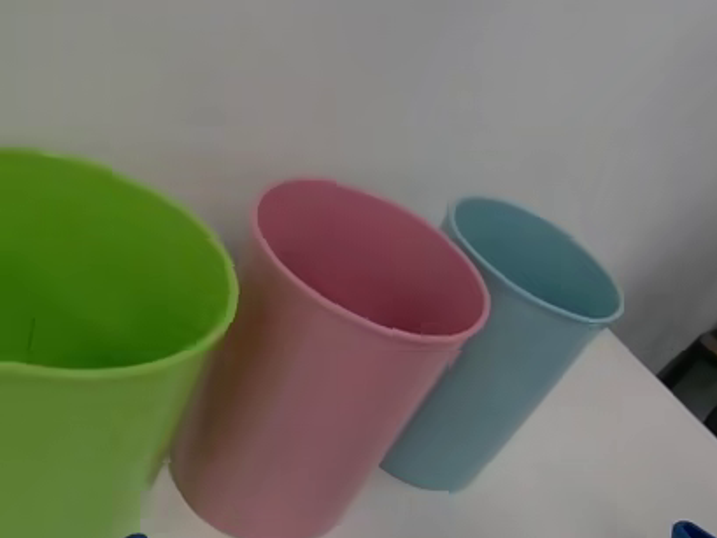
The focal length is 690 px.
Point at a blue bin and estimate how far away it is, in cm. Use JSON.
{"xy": [456, 438], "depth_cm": 57.7}
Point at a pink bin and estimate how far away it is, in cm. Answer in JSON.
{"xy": [340, 321], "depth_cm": 37.3}
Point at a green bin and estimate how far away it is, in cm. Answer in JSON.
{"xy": [106, 312], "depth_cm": 42.2}
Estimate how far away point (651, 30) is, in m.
0.67
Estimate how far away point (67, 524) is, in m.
0.34
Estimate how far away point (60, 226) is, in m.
0.39
